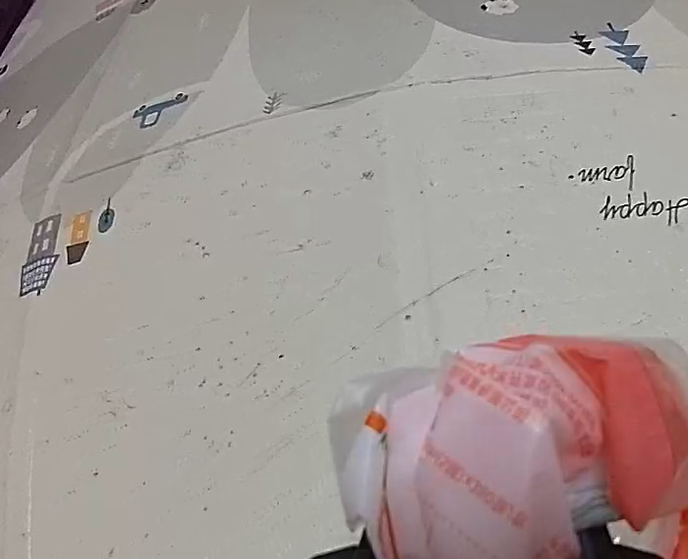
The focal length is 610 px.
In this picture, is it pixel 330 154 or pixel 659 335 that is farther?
pixel 330 154

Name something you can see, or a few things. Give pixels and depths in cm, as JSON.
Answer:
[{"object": "play mat", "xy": [384, 229], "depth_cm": 51.2}]

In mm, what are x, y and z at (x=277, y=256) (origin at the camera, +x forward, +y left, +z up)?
(530, 59, 20)

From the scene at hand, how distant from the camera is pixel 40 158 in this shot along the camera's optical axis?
729 millimetres

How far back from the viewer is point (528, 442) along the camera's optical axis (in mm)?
82

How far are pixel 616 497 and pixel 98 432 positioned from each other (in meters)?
0.501

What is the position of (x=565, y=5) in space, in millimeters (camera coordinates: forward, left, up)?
(628, -242, 334)

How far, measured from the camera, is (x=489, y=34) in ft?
2.031

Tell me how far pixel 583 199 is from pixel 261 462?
1.119 ft

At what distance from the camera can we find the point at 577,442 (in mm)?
83

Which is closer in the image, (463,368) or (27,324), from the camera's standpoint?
(463,368)

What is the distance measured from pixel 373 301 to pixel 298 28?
1.353 feet

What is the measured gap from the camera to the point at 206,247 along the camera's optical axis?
56.0cm

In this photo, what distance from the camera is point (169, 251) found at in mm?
569

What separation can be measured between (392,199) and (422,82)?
155 mm

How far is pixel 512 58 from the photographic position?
23.11 inches

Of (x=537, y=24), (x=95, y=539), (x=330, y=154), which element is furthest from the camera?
(x=537, y=24)

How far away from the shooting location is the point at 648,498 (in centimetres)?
8.3
